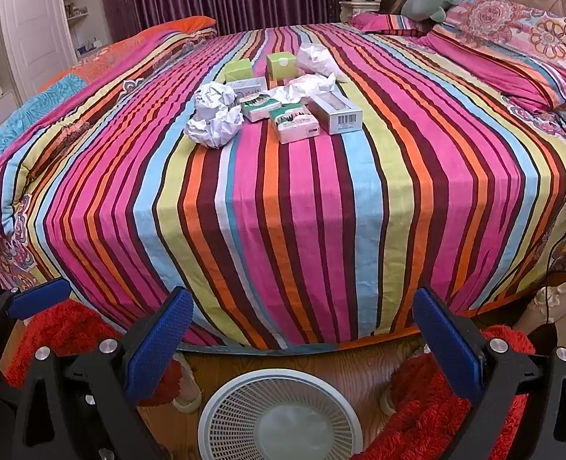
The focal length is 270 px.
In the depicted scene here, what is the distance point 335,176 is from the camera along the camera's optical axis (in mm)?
286

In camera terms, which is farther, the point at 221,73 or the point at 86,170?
the point at 221,73

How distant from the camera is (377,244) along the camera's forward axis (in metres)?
0.31

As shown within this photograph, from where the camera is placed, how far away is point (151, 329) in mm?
81

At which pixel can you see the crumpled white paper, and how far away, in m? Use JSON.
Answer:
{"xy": [214, 122], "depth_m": 0.314}

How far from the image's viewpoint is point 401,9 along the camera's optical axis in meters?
0.89

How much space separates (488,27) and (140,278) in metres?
1.05

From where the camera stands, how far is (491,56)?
1.449 ft

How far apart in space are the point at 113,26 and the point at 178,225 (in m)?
3.56

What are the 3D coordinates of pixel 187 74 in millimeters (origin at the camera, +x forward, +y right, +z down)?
(678, -298, -458)

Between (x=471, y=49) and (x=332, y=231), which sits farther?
(x=471, y=49)

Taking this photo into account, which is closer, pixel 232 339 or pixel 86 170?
pixel 86 170

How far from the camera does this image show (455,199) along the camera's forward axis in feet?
0.87

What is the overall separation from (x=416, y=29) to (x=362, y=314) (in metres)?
1.19

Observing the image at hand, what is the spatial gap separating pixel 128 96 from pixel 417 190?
0.82m

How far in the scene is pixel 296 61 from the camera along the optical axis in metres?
0.42

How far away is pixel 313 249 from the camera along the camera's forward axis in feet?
1.02

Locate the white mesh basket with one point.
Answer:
[281,428]

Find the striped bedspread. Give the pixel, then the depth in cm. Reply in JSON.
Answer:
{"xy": [300, 203], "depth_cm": 28.3}

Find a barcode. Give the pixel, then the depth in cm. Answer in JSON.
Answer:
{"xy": [347, 119], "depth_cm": 31.0}

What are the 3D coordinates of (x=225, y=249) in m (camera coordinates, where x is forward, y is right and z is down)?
(0.317, -0.069, 0.024)
